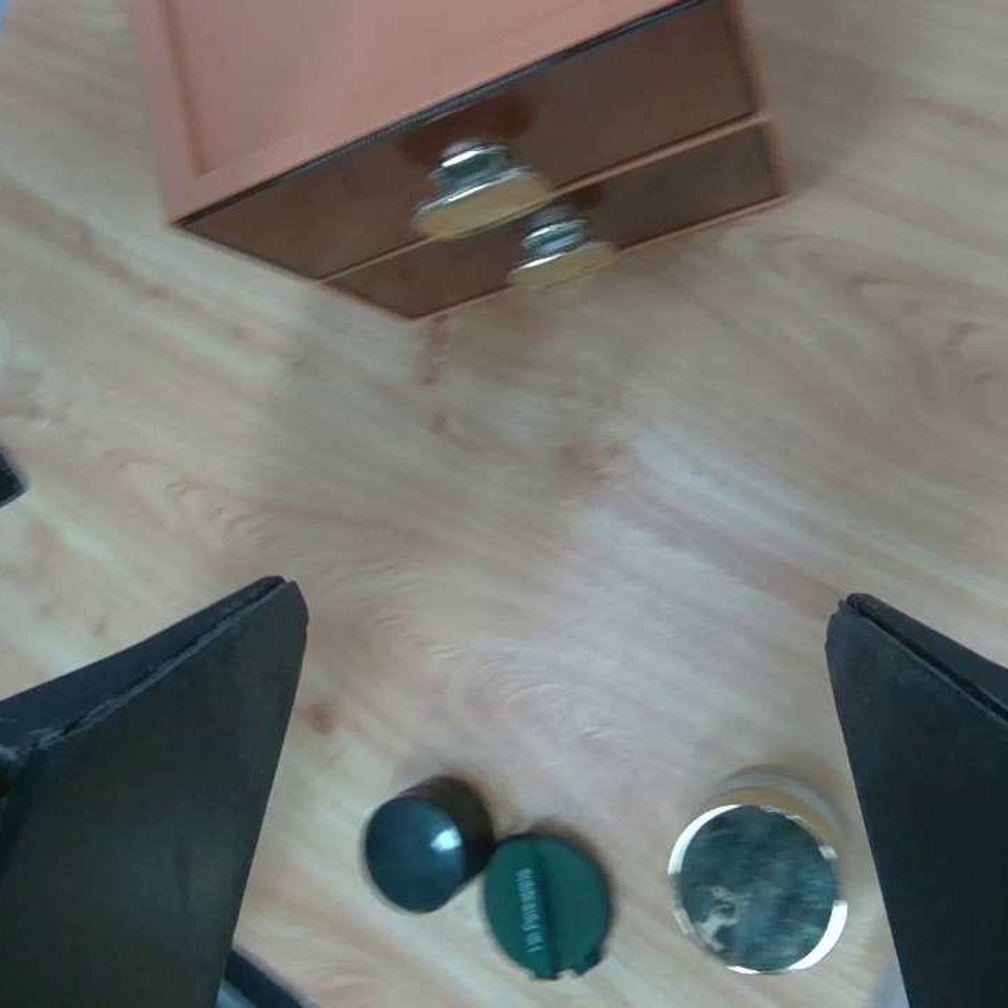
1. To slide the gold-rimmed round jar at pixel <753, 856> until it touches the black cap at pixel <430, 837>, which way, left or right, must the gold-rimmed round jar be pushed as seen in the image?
left
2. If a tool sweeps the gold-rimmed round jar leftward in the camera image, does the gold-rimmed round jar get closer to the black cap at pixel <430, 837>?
yes
